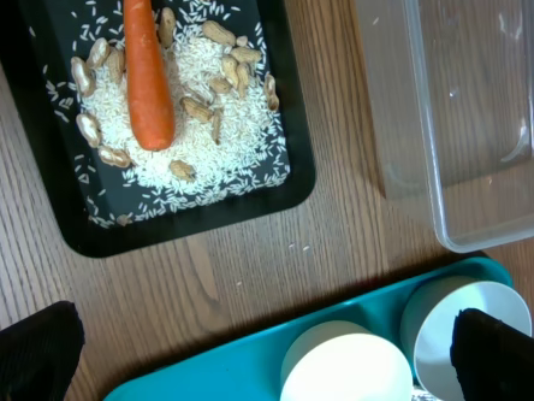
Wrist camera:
1. Would a small pan to the right move the carrot closer to the edge of the picture?
yes
2. If the gripper pulled the carrot sideways toward itself, which way would the carrot slide, right or left, from the camera's view?
right
3. To tow the black tray at (x=96, y=242) toward the nearer side edge of the picture, do you pull it right?
no
